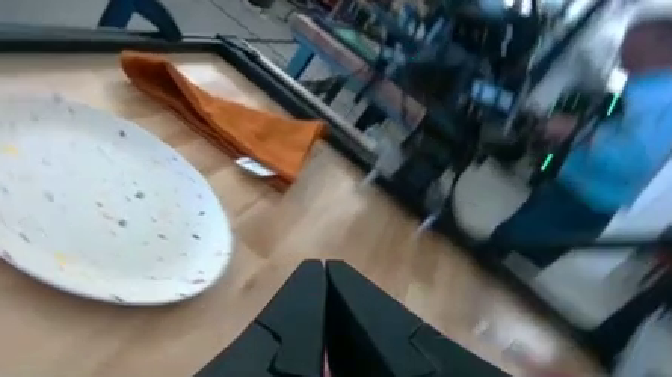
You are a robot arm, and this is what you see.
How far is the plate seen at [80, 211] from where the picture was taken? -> roughly 0.295 m
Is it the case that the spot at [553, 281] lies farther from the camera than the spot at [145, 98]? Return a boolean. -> true
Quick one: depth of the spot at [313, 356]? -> roughly 0.063 m
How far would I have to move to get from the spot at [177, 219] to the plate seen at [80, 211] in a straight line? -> roughly 0.073 m
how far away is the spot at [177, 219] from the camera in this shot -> roughly 0.352 m
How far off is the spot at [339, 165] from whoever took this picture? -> roughly 0.701 m
